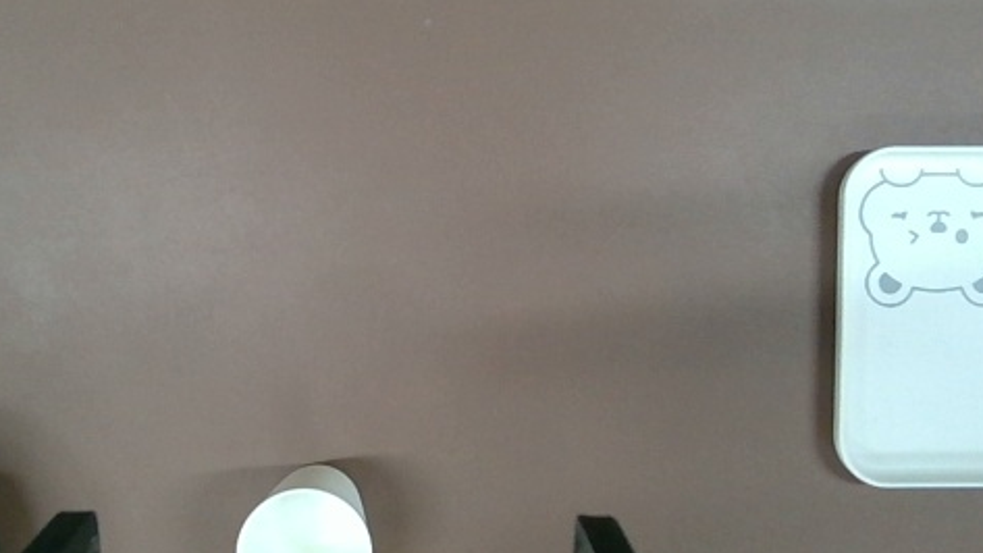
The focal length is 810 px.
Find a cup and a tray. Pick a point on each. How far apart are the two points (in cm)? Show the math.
Cup: at (304, 545), depth ≈ 45.4 cm
Tray: at (942, 225), depth ≈ 52.3 cm
Gap across the image ≈ 44.9 cm
Depth gap = 52.3 − 45.4 = 6.9 cm
Distance = √(gap across the image² + depth gap²) = √(44.9² + 6.9²) = 45.4 cm
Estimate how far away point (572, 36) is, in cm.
52.3
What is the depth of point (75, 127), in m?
0.529
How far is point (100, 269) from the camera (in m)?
0.533
